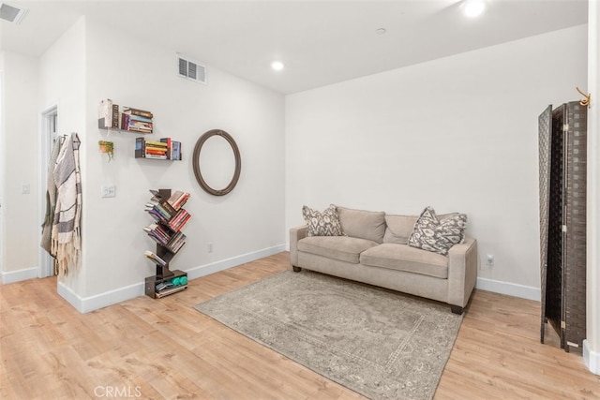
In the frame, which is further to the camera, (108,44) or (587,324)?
(108,44)

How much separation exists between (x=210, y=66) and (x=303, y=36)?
148 centimetres

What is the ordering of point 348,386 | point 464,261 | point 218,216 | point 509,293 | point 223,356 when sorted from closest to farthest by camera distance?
point 348,386
point 223,356
point 464,261
point 509,293
point 218,216

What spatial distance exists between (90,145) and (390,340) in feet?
10.6

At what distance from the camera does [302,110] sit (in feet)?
16.0

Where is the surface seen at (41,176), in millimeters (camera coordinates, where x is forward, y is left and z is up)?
(3645, 3313, 301)

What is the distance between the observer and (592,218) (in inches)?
72.8

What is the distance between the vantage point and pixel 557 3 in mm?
2438

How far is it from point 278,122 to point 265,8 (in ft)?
8.09

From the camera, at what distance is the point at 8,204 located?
348cm

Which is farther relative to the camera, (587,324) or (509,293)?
(509,293)

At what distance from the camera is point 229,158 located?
4.12 m

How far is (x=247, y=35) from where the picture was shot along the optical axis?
9.89 feet

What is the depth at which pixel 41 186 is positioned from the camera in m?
3.66

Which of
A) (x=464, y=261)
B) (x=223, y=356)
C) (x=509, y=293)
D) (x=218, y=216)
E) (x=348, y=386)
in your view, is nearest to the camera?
(x=348, y=386)

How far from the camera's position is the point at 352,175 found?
4.32m

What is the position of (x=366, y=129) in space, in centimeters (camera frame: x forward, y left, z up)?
(417, -97, 103)

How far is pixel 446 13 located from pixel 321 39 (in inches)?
48.0

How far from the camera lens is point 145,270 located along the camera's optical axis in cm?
320

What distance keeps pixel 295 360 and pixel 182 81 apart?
331 centimetres

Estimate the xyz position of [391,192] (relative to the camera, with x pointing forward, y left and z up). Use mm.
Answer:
(3957, -1273, 104)

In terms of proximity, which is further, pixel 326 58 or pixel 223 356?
pixel 326 58

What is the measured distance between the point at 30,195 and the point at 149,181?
5.90 ft
